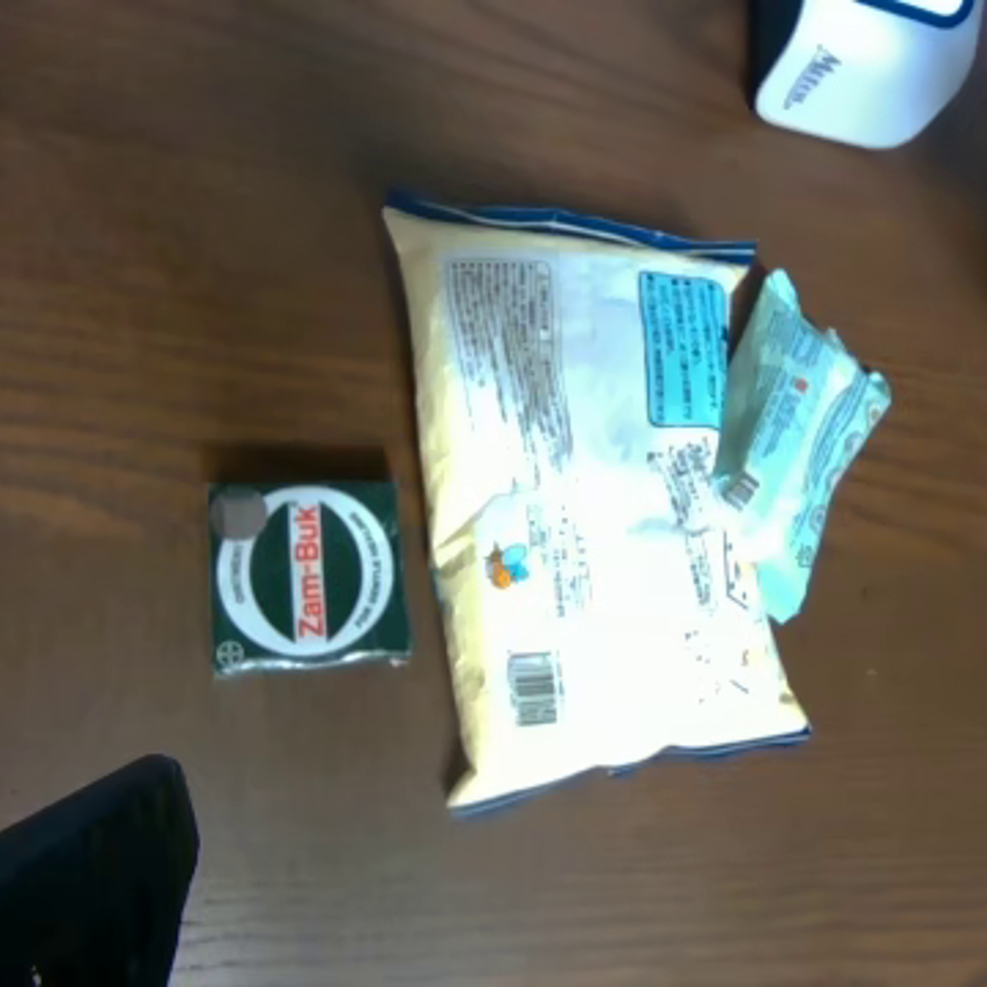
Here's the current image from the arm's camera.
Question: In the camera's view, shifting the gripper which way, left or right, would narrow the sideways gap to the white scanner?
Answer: right

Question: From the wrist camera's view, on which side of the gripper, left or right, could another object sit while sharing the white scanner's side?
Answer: right

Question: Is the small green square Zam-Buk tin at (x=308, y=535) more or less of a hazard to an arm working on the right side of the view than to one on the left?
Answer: less

